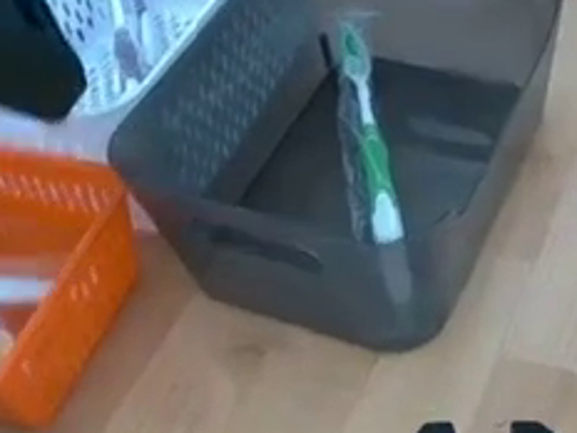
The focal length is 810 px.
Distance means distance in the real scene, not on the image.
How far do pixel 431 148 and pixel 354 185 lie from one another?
0.148 ft

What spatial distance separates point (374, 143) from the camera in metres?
0.394

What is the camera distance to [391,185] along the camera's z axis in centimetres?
37.9

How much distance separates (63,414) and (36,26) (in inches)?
7.08

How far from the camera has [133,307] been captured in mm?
374

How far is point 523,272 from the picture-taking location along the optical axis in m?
0.343

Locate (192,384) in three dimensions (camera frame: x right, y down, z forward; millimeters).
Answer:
(-39, 71, 340)

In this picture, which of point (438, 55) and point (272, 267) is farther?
point (438, 55)

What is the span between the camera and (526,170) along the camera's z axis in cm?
38.4

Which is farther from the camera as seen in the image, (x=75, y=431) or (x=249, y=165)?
(x=249, y=165)

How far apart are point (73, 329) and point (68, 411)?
0.125 ft

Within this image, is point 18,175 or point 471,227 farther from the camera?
point 18,175

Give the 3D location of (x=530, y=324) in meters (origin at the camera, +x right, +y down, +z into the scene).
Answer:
(0.101, 0.045, 0.324)

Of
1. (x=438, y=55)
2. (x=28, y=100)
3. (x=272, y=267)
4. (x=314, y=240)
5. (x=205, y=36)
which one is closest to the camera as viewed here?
(x=28, y=100)

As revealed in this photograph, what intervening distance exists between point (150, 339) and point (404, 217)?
4.97 inches

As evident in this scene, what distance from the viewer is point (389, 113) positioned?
42.3 cm

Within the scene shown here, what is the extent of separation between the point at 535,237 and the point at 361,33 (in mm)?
156

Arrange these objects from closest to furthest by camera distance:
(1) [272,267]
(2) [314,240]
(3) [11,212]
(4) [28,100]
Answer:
1. (4) [28,100]
2. (2) [314,240]
3. (1) [272,267]
4. (3) [11,212]

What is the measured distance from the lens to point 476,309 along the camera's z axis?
0.335 meters

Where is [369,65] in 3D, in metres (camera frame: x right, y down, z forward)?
(0.044, -0.079, 0.436)

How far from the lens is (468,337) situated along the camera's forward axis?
12.88 inches

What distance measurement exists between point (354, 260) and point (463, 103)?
0.537 ft

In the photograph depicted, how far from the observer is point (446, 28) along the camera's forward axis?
0.421m
